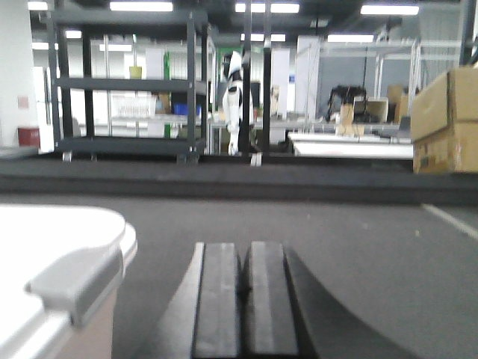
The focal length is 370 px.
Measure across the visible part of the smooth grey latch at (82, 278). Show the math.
True size ~ 3.9 cm
Endpoints: (60, 259), (105, 298)
Size in pixels = sqrt((105 - 60)**2 + (298 - 259)**2) = 60 px
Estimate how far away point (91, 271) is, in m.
0.230
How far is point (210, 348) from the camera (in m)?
0.072
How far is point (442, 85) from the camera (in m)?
1.060
